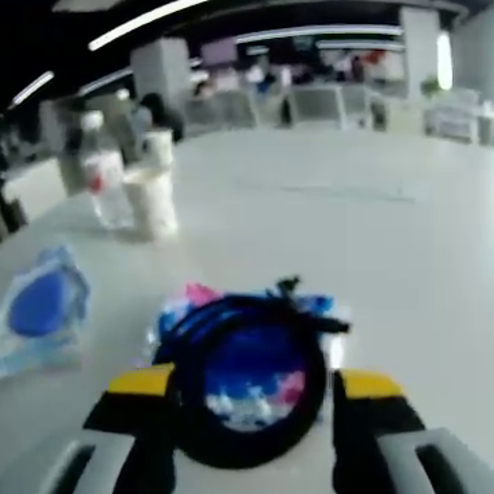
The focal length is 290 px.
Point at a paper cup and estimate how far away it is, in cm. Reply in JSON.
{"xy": [146, 184], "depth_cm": 31.0}
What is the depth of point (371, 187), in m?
0.426
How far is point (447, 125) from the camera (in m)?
2.202
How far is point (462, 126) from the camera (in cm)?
213.0
